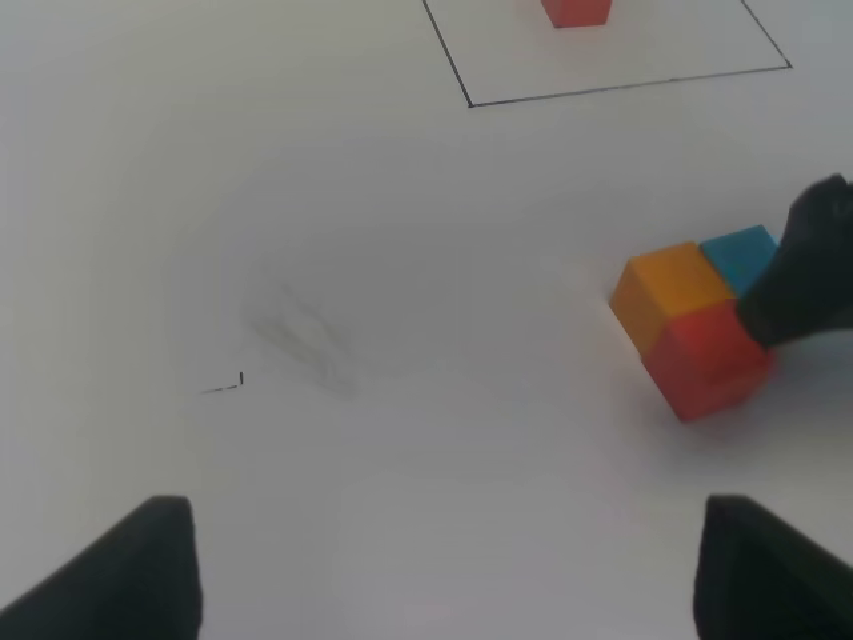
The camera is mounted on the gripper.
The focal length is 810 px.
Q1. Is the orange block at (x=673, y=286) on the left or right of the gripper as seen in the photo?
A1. The answer is right.

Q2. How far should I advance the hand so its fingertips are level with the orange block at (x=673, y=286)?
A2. Something like 26.1 cm.

